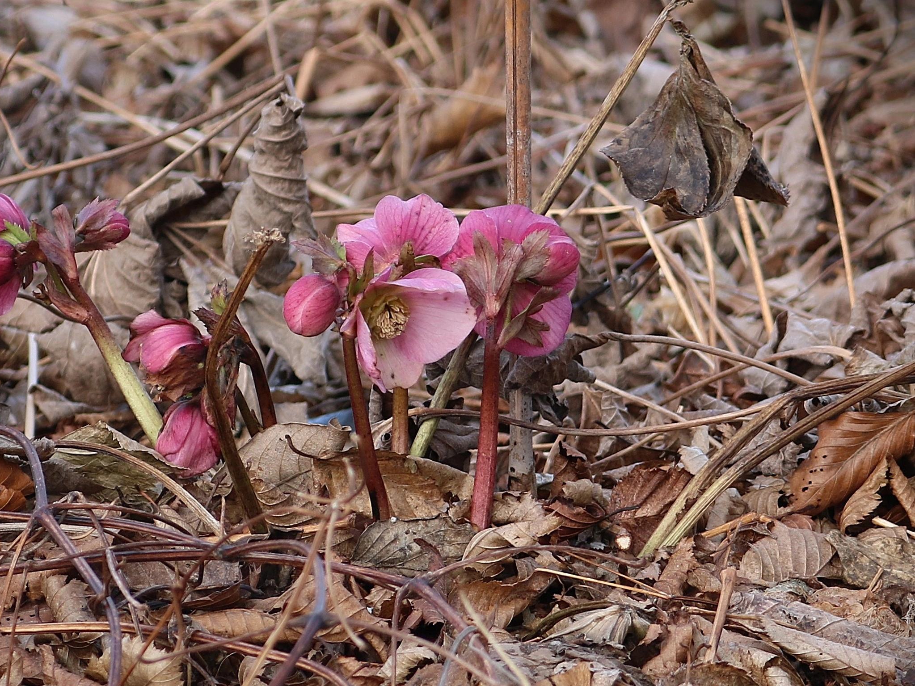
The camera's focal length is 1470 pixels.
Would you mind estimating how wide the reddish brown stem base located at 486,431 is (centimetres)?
0.8 cm
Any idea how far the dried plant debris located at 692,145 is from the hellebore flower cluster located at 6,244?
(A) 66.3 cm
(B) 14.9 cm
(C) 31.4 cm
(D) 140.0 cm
C
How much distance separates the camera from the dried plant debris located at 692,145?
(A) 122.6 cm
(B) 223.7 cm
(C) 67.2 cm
C
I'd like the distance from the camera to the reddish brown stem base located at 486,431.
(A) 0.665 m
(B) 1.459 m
A
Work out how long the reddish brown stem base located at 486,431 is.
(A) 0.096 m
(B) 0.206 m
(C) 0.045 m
A
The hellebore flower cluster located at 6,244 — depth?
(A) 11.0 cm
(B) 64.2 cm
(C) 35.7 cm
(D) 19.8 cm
B
